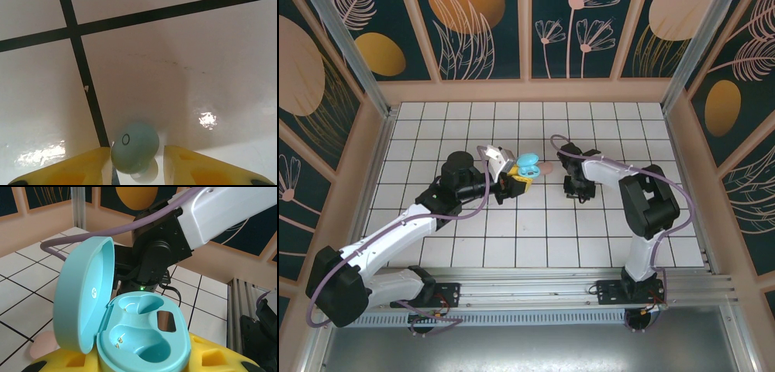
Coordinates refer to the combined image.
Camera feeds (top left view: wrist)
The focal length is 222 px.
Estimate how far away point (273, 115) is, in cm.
9.6
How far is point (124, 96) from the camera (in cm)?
8.9
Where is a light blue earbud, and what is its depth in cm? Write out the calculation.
Position in the image: (134, 150)
Endpoints: (121, 172), (148, 124)
Size in the image = sqrt((148 - 121)^2 + (172 - 124)^2) = 55 px
True size ≈ 2.1 cm
Depth = focal length * true size / size in the image = 222 * 2.1 / 55 = 8.5 cm
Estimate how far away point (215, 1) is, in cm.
8.0
